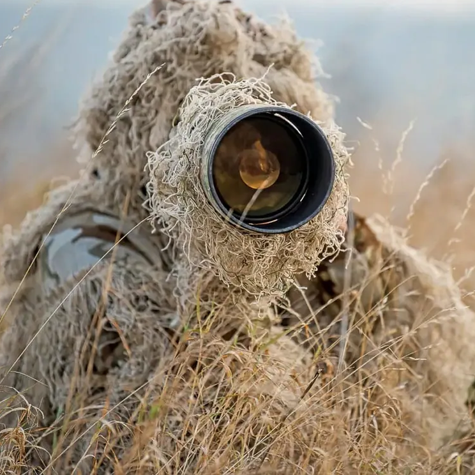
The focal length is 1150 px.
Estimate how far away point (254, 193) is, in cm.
136.0
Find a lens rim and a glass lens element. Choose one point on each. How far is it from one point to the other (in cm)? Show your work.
Lens rim: at (310, 177), depth ≈ 135.6 cm
Glass lens element: at (259, 167), depth ≈ 136.1 cm
Gap across the image ≈ 6.2 cm
Depth gap = 136.1 - 135.6 = 0.5 cm
Total distance = sqrt(gap across the image^2 + depth gap^2) = sqrt(6.2^2 + 0.5^2) = 6.2 cm
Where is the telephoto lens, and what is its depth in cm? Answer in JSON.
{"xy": [267, 167], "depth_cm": 136.3}
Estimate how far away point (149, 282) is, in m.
1.529
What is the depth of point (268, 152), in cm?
136.0
